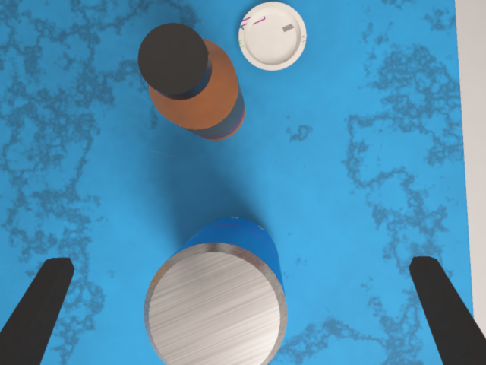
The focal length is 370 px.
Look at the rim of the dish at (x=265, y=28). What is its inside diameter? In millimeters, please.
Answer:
44
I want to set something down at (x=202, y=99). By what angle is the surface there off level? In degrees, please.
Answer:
68
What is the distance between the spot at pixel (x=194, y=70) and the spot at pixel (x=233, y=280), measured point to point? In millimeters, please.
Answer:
101
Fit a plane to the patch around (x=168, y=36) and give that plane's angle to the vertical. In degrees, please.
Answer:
90
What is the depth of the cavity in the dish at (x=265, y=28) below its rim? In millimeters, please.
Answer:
6
